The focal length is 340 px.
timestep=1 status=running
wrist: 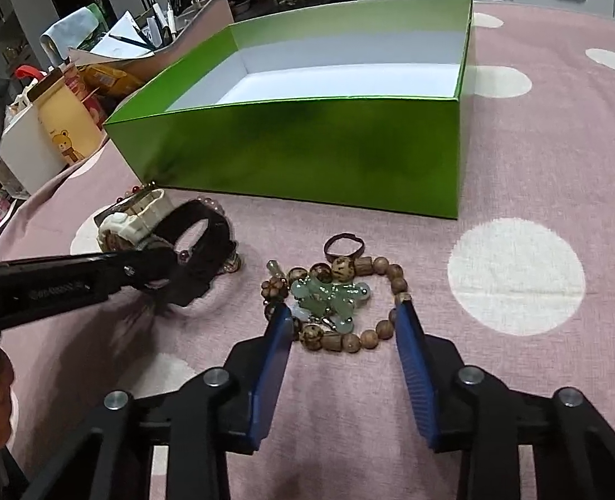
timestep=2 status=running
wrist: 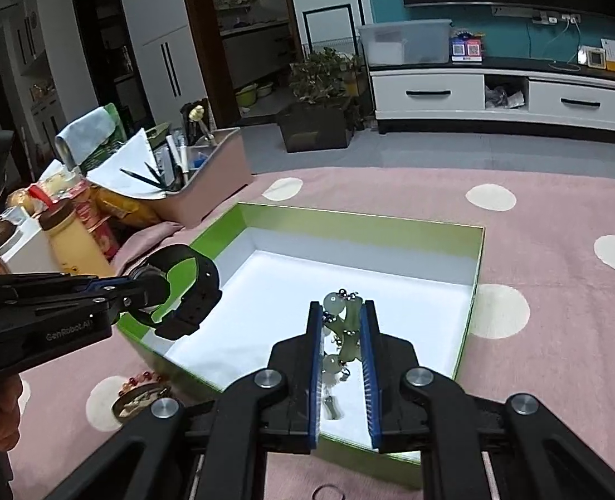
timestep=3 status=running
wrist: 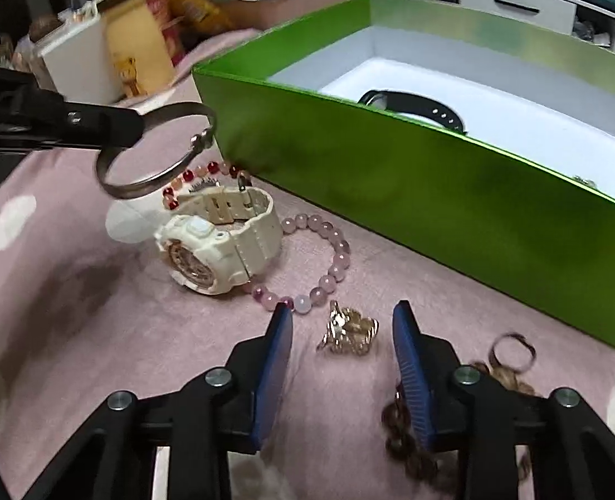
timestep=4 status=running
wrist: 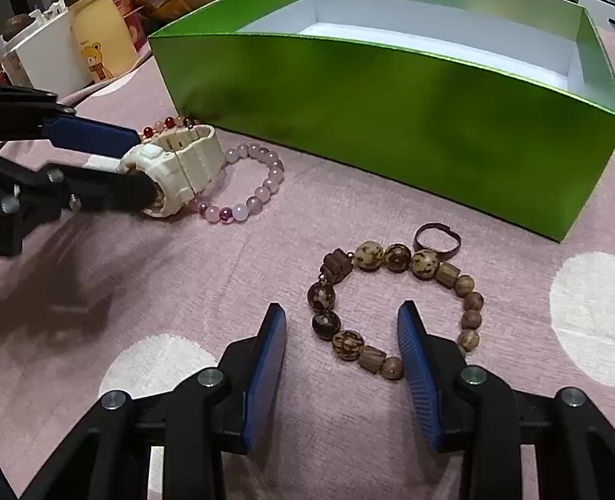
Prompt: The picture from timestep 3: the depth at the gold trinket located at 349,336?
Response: Depth: 134 millimeters.

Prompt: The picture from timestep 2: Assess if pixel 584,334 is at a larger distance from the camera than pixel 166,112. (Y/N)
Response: N

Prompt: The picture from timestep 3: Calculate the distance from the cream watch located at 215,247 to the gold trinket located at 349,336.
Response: About 66 millimeters.

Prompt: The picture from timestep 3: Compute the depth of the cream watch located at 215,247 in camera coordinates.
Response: 141 millimeters, roughly.

